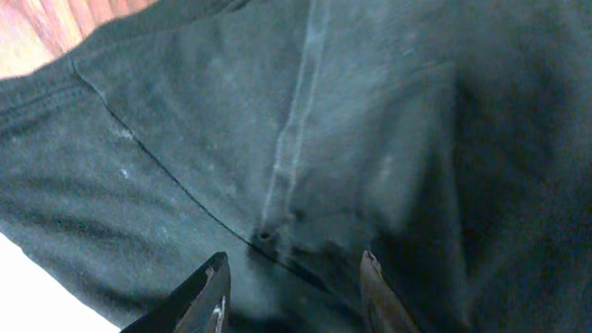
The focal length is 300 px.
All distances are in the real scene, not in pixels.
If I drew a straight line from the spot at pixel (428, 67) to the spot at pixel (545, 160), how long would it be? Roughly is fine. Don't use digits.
six centimetres
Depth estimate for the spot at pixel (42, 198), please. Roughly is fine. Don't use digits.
twelve centimetres
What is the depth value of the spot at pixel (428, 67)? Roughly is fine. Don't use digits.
twelve centimetres
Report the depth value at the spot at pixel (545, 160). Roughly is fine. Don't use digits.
twelve centimetres
